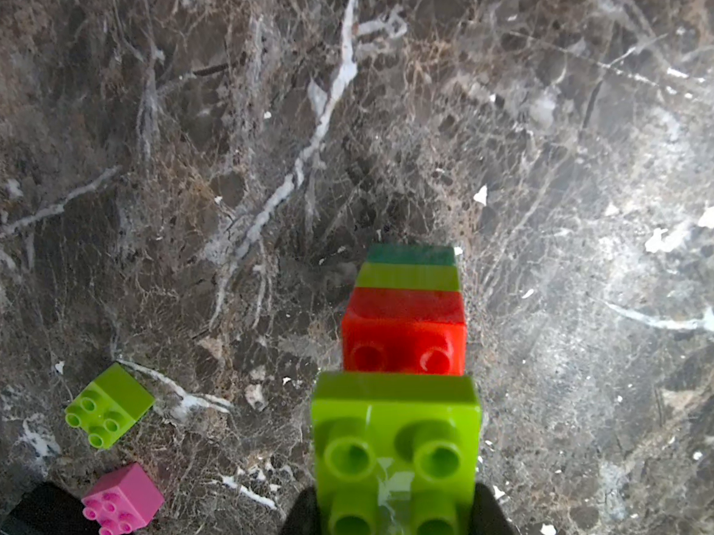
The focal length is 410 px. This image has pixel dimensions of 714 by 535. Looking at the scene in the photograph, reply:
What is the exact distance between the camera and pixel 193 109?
0.20 m

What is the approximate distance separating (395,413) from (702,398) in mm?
207

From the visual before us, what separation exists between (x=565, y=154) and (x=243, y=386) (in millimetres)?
201

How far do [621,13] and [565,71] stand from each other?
2.6 centimetres

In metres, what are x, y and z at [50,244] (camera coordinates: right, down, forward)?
(-0.164, -0.011, 0.233)

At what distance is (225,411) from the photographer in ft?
0.81

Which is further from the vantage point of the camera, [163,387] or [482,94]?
[163,387]

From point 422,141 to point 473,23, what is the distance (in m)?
0.05

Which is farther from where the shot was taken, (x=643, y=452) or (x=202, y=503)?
(x=202, y=503)

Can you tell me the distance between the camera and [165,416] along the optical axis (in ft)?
0.85

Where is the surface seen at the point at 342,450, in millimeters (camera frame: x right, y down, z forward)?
(-3, 32, 77)

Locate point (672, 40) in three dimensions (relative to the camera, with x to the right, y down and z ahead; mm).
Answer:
(122, -83, 151)

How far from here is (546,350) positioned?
0.20 meters

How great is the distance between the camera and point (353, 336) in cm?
10.9

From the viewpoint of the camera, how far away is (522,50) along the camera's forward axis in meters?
0.16

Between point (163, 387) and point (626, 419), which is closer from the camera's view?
point (626, 419)

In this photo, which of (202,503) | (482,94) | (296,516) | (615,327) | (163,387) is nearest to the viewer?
(296,516)

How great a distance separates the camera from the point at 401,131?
18.1cm

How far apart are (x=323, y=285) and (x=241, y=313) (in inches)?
1.93

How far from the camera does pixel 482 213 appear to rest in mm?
185

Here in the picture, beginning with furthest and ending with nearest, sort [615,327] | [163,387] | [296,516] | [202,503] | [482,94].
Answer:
[202,503] → [163,387] → [615,327] → [482,94] → [296,516]

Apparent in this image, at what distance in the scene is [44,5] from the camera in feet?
0.63

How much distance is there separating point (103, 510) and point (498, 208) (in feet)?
0.94
